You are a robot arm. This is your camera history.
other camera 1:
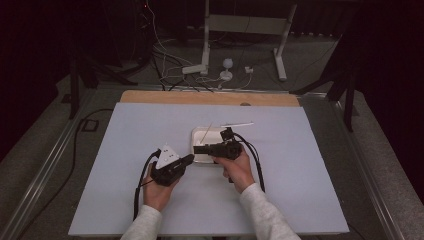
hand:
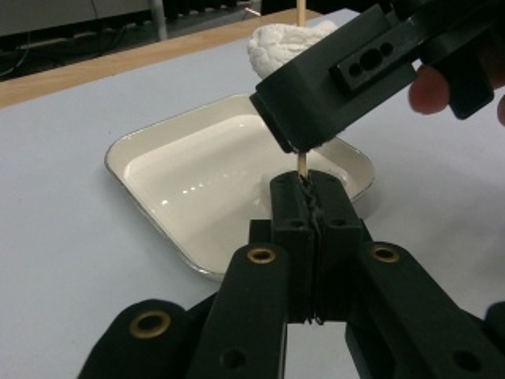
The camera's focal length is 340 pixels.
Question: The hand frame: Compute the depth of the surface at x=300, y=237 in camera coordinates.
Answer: 0.078 metres, roughly.

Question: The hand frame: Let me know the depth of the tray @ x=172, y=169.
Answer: That's 0.261 metres.

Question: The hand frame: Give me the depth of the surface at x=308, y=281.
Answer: Estimated at 0.079 metres.

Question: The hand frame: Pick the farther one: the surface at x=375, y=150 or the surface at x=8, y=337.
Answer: I think the surface at x=375, y=150.

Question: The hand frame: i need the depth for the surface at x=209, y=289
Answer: Looks like 0.192 metres.

